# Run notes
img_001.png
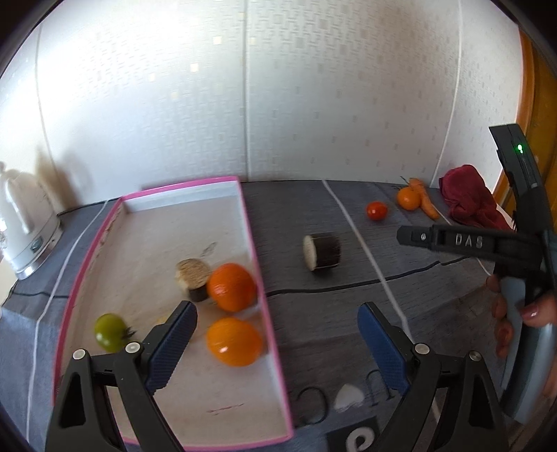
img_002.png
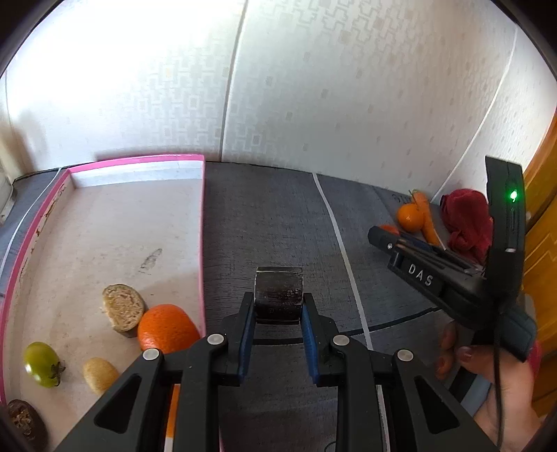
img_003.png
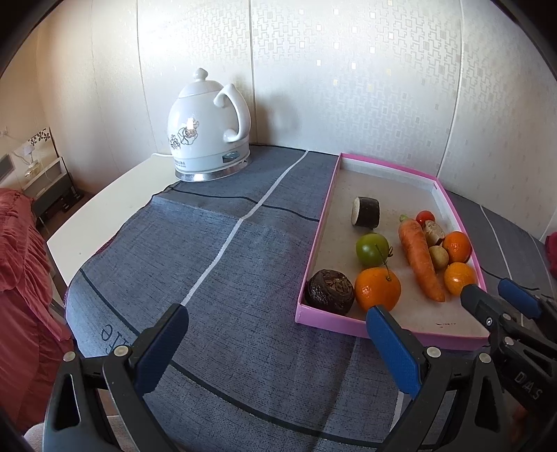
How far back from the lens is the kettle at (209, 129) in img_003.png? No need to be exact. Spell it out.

twenty-nine centimetres

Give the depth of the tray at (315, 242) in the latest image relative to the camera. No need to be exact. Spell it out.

nineteen centimetres

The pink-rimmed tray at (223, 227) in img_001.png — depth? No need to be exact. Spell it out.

twenty-five centimetres

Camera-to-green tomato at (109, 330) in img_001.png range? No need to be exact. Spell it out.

twelve centimetres

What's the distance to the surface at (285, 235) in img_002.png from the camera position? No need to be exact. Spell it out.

twenty centimetres

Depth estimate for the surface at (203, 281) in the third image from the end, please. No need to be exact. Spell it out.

seventeen centimetres

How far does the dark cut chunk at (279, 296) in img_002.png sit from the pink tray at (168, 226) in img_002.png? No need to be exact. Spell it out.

thirteen centimetres

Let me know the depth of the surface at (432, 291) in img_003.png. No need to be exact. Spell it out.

sixteen centimetres

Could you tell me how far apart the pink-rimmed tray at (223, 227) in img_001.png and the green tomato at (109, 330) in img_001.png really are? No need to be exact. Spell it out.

seventeen centimetres

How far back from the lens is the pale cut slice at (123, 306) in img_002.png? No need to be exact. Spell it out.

ten centimetres

